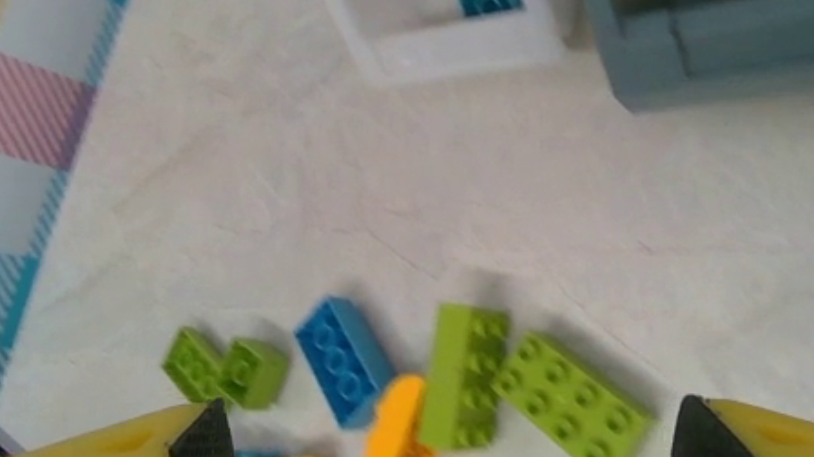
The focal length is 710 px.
Operator: With pixel x growing to the right, is the x of the green brick at (586, 416) minus the x of the green lego at (252, 376) negative or positive?
Robot: positive
Operator: Scanning this image left to right, as in English, would you reach the green lego at (252, 376) before or after the centre?
Robot: before
Operator: To extend this photo's scene beyond the green brick at (586, 416), continuing away from the gripper, should I add canvas on the left or right edge?
Robot: right
